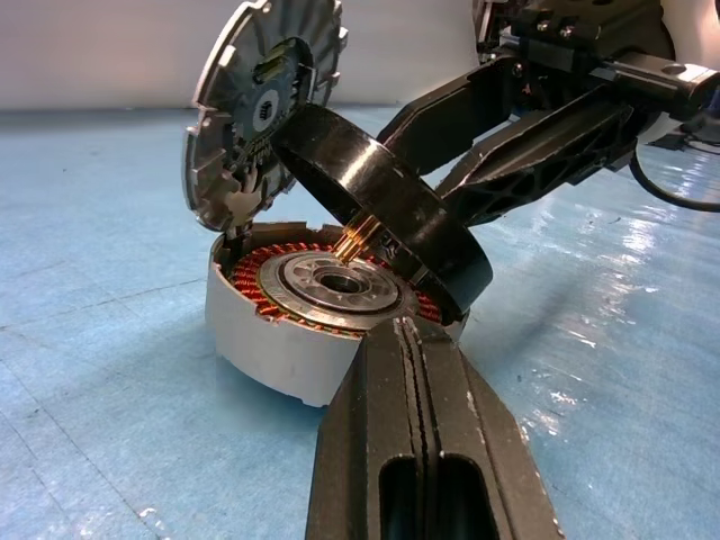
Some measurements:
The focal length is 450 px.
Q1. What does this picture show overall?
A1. Dark robot grippers are at work around an opened motor on a blue surface, with one of them holding a black ring-shaped part over it.

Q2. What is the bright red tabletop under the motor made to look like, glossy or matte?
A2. The surface is blue, not red, and partly glossy.

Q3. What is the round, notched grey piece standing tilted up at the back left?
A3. It looks like the opened cover of the motor.

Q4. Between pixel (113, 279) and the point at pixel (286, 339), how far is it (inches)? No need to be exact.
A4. 5

